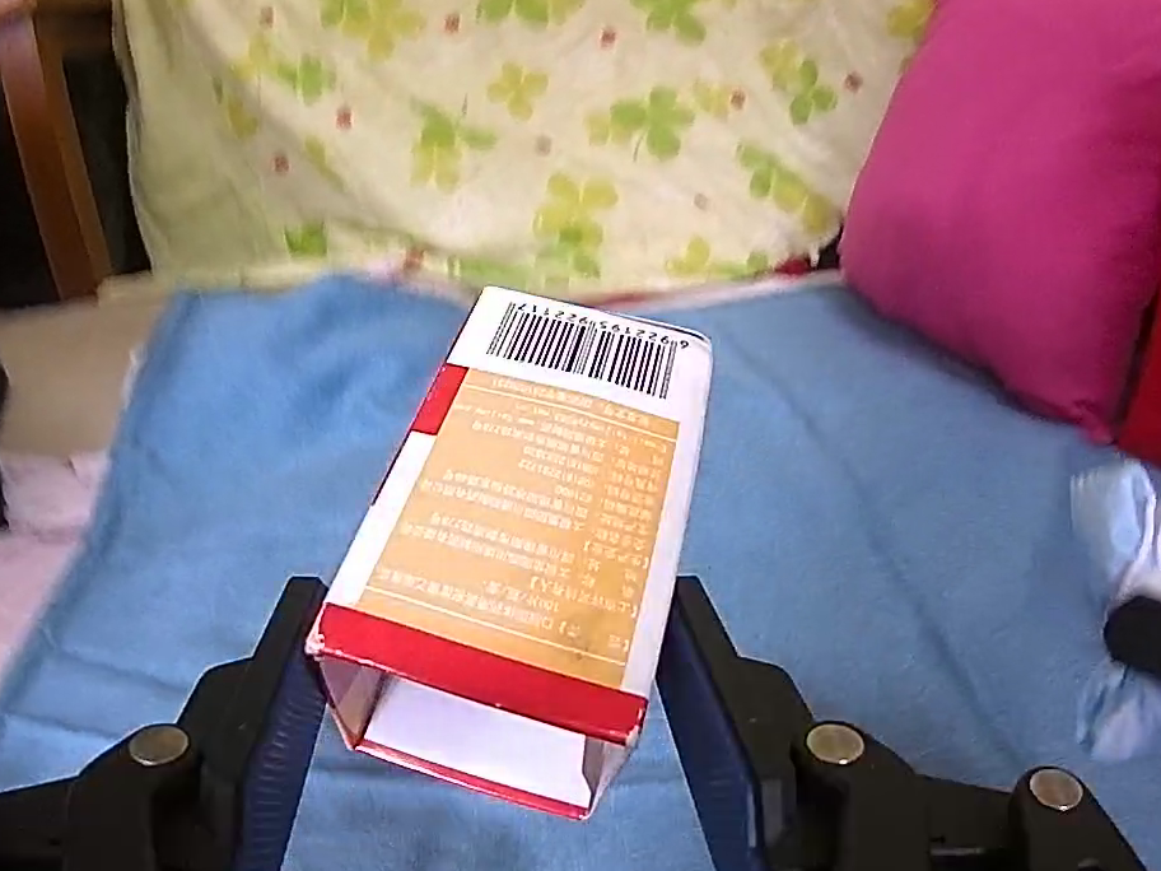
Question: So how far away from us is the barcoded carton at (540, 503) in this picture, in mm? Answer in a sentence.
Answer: In this image, the depth of the barcoded carton at (540, 503) is roughly 111 millimeters.

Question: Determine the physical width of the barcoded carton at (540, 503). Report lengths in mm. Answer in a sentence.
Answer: The width across the barcoded carton at (540, 503) works out to 44 millimeters.

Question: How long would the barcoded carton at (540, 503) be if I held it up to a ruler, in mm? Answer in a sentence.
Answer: In real life, the barcoded carton at (540, 503) is about 86 millimeters long.

